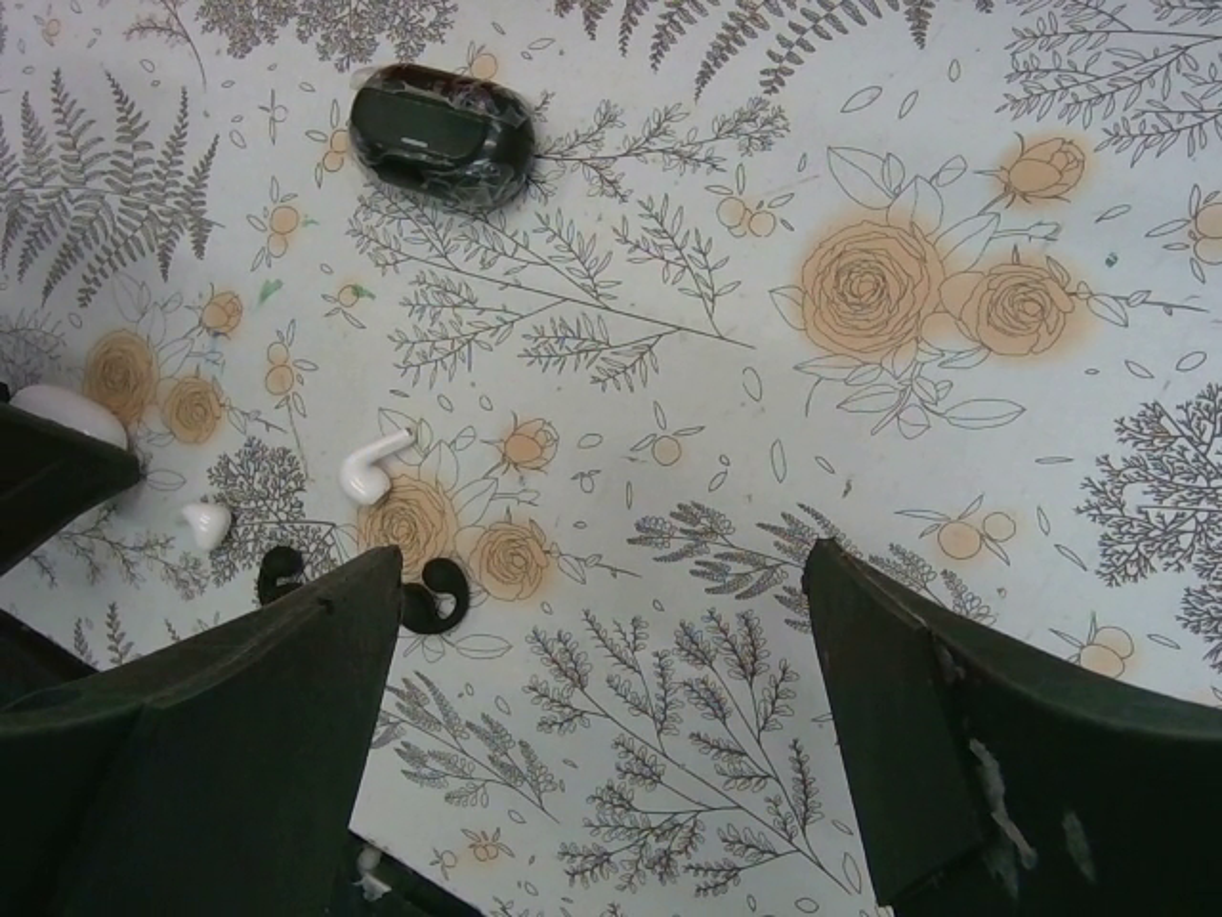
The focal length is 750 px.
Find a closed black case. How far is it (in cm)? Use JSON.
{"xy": [443, 134], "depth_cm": 23.6}
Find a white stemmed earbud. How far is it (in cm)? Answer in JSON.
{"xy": [373, 465], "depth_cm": 26.0}
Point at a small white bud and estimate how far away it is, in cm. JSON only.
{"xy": [203, 526], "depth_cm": 27.5}
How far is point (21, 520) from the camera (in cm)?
24.9
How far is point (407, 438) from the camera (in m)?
0.260
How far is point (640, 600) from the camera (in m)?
0.239
